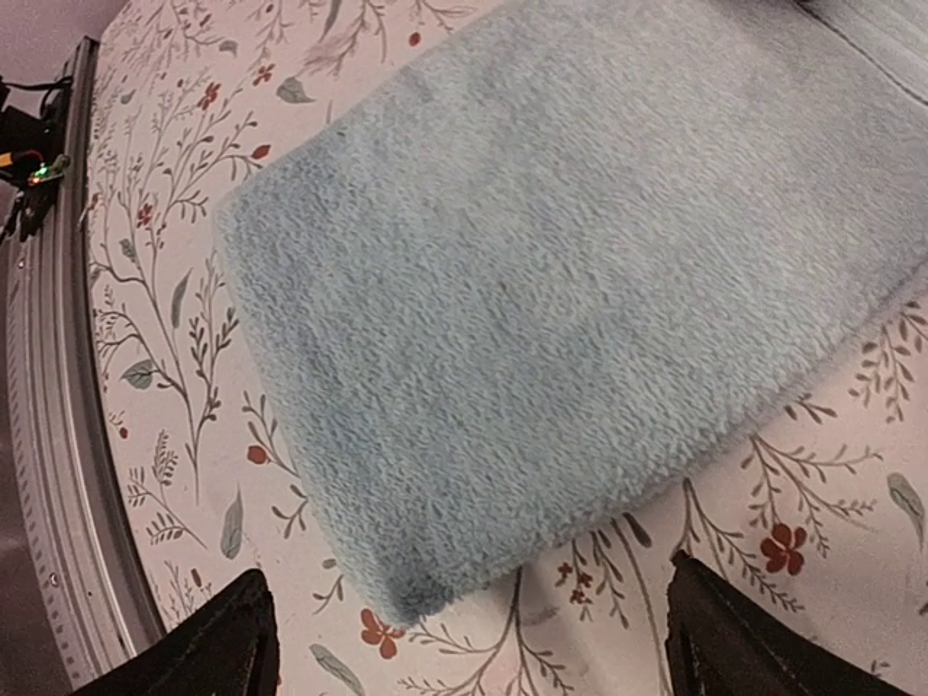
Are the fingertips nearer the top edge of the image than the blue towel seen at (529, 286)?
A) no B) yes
A
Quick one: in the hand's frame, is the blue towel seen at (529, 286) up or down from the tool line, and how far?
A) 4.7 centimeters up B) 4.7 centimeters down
A
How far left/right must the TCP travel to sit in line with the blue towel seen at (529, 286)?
1.5 centimeters to the right.
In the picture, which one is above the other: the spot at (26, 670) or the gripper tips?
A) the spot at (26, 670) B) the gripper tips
B
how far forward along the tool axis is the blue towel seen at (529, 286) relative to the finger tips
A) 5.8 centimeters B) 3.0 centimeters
A
